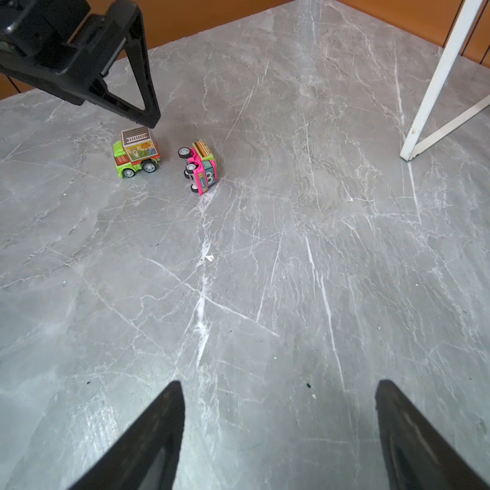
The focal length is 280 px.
* **horizontal and vertical gripper correction for the orange-and-green truck seen at [135, 154] (meters; use signs: + is right and up):** -0.148, 0.029
* **fingers to the orange-and-green truck seen at [135, 154] forward along the gripper's axis (meters):** 0.236
